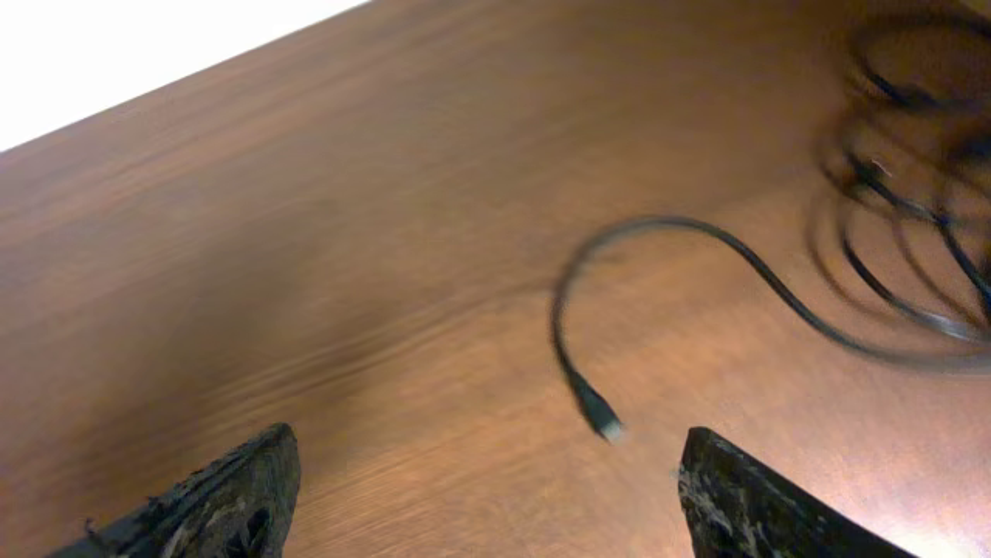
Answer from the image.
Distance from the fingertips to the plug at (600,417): 24.2 centimetres.
